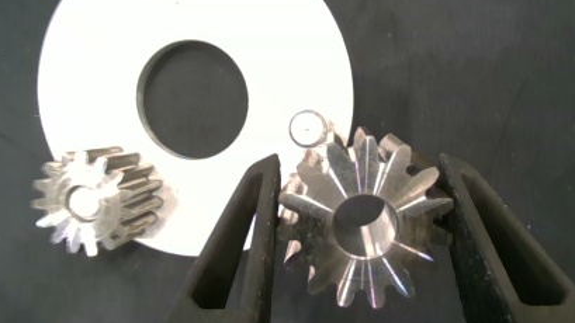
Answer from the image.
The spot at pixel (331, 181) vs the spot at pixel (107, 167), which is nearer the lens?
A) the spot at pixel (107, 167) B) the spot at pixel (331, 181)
B)
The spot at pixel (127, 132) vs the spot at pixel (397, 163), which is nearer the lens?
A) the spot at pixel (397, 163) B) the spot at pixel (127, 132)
A)
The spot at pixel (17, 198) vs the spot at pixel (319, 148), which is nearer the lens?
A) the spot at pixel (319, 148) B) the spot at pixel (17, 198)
A)
